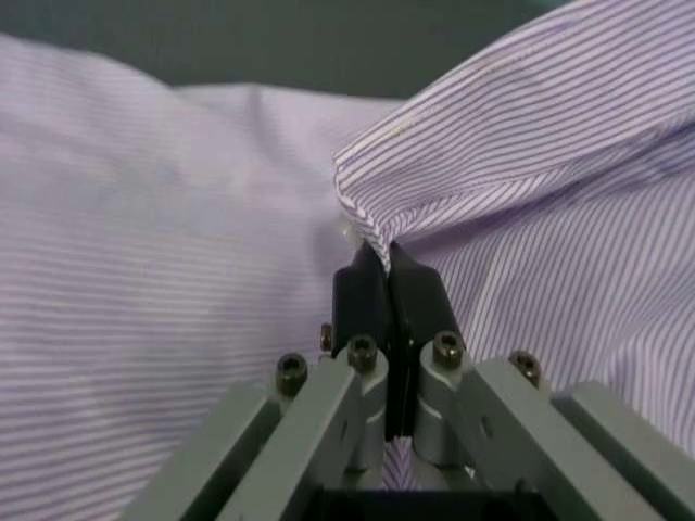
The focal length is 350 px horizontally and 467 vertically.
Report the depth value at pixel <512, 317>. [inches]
Somewhere near 5.7in.
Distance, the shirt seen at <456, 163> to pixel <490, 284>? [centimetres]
I'd say 4.1cm.
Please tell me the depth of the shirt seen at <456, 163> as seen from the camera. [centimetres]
Maybe 13.3cm.
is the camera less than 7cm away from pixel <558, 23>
No.
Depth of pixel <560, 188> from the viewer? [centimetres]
The depth is 13.9cm.
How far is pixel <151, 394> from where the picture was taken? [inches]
Approximately 5.2in.
